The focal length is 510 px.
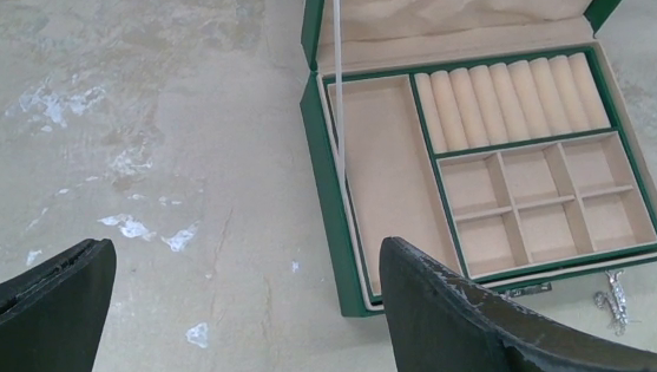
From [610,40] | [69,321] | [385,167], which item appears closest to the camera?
[69,321]

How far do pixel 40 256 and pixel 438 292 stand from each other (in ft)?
1.107

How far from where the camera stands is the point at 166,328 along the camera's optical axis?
0.353 metres

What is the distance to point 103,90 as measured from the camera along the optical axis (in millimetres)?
386

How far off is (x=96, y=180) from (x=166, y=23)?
0.145 m

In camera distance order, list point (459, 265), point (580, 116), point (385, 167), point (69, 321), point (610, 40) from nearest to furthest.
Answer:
1. point (69, 321)
2. point (459, 265)
3. point (385, 167)
4. point (580, 116)
5. point (610, 40)

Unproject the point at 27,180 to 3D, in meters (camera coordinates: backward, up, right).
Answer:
(-0.358, 0.004, -0.227)

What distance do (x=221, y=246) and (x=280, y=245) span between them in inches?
1.74

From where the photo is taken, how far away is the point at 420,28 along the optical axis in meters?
0.370

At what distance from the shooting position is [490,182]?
37.7 centimetres

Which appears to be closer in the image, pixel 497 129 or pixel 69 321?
pixel 69 321

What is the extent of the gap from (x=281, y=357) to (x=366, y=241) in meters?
0.104

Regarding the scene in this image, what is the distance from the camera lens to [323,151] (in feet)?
1.184

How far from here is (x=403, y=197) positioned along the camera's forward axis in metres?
0.361

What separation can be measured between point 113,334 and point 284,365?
0.123 meters

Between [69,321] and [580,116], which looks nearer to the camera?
[69,321]

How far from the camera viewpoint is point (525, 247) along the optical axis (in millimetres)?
357

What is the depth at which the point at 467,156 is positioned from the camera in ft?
1.196

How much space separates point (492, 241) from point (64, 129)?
1.077 ft

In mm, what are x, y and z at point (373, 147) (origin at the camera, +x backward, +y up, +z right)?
(-368, 28, 31)

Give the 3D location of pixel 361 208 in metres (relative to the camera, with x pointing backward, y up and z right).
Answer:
(-0.356, -0.015, 0.021)

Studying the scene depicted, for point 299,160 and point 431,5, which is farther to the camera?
point 299,160

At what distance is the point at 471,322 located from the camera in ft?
0.287
